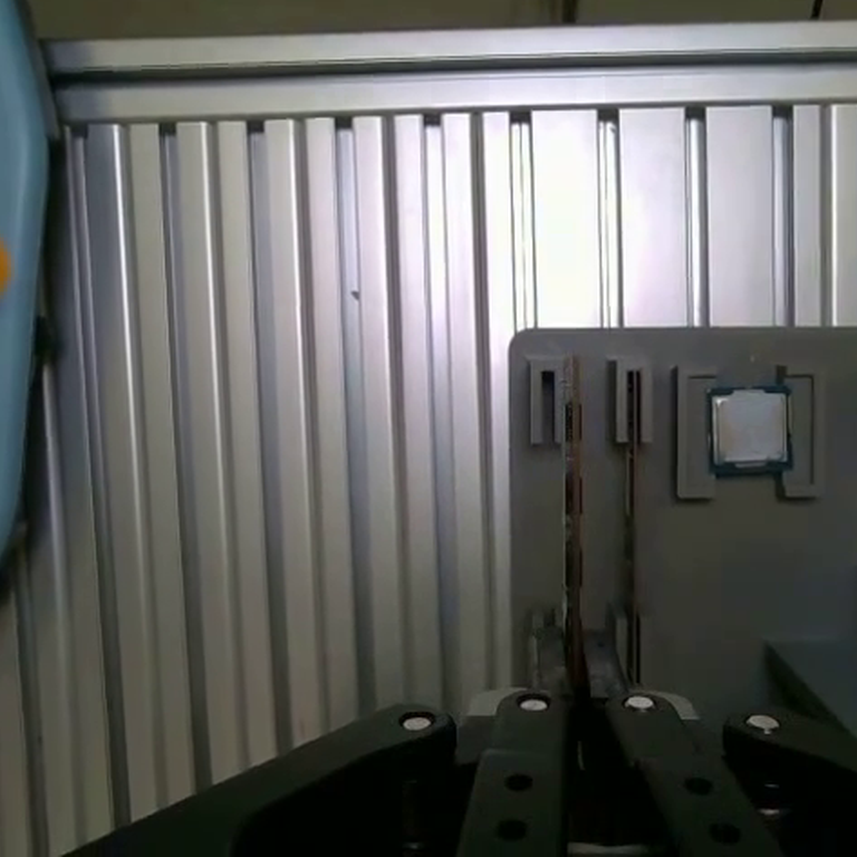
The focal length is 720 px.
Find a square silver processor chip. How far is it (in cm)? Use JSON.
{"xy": [749, 417], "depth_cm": 30.8}
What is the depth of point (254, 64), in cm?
31.5
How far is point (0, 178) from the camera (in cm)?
28.2
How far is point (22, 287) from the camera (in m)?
0.29
